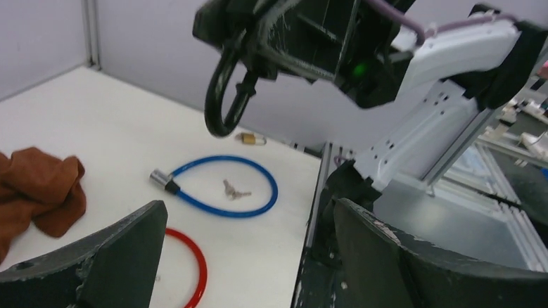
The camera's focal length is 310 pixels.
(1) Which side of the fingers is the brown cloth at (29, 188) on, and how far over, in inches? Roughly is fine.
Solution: Approximately 13 inches to the left.
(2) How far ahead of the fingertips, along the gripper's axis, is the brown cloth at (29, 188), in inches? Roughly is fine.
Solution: 7 inches.
